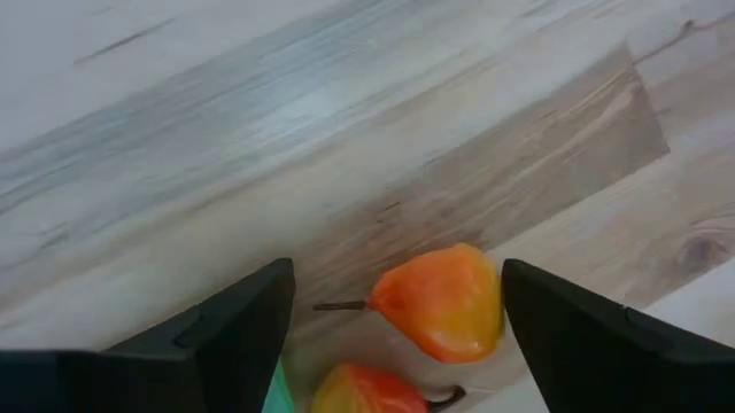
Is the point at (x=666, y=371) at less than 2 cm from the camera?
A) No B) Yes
A
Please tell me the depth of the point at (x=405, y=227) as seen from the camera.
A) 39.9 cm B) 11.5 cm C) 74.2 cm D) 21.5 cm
B
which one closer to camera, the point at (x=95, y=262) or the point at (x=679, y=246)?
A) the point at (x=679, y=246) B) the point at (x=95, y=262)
B
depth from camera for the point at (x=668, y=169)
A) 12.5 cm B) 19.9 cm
A
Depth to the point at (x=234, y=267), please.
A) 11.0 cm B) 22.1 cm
A
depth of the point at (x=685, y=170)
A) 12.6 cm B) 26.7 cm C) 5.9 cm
A
